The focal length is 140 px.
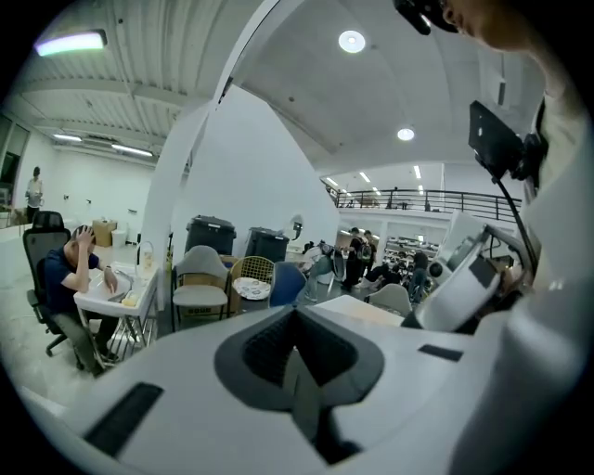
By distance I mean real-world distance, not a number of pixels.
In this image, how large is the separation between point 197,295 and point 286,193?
2.49 m

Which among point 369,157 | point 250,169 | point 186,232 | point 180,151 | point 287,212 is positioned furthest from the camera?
point 369,157

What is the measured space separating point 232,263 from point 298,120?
21.097 ft

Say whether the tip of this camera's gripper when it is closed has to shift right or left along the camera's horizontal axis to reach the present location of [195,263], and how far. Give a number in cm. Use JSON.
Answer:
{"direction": "left", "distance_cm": 96.0}

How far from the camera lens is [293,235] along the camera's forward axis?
3.18m

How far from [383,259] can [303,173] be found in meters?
4.16

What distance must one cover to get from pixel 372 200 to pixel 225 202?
5744 mm

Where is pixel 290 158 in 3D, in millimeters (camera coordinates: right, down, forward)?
(-97, -1759, 2841)

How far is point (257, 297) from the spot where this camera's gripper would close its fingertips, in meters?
1.23

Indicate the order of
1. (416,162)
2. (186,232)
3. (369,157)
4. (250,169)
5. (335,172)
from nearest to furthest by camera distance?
(186,232) < (250,169) < (416,162) < (369,157) < (335,172)

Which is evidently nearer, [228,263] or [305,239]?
[228,263]

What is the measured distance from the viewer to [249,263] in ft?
6.40

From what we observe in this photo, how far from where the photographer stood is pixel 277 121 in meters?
2.49

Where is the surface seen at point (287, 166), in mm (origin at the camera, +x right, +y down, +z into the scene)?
(-155, -1544, 2830)

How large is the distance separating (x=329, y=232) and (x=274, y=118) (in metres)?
3.22

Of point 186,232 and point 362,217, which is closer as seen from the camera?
point 186,232

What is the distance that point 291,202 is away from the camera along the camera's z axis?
9.982ft

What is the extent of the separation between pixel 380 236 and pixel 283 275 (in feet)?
16.05

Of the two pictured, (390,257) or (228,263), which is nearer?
(228,263)

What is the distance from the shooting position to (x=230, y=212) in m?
2.24

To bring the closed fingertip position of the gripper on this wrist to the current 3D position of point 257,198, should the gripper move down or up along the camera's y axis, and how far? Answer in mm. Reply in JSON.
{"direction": "up", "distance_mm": 798}

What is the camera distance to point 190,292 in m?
0.97

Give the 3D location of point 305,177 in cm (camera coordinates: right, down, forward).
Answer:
(27.4, -144.9, 320.4)

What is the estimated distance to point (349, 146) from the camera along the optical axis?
5721 mm

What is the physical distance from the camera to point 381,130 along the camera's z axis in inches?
163.92

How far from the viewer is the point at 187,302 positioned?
830mm

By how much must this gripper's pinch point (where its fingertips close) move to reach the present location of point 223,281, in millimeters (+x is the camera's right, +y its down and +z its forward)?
(-799, 436, 1312)
